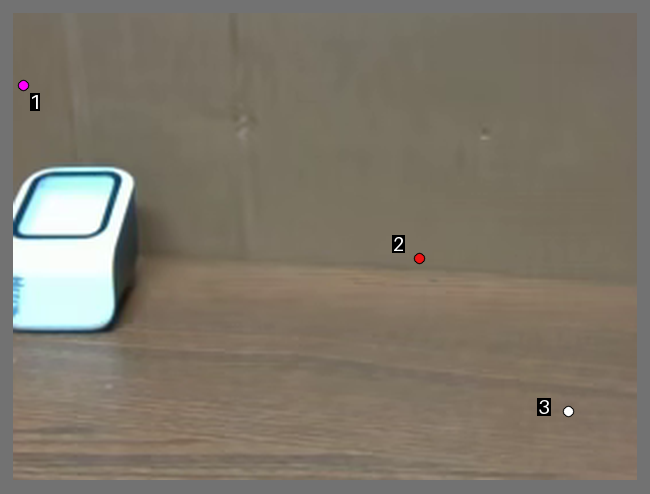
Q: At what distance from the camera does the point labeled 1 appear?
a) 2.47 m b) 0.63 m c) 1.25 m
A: b
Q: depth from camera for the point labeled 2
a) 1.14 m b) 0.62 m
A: b
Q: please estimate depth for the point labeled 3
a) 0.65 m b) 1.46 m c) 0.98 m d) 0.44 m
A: d
